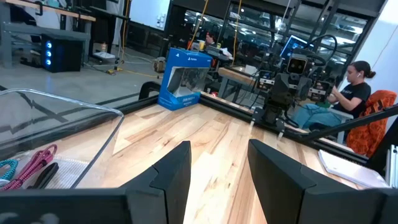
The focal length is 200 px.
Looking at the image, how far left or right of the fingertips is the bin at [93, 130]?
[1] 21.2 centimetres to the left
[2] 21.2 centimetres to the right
1
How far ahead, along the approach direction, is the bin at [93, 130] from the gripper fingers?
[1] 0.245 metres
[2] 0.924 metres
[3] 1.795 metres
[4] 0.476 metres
1
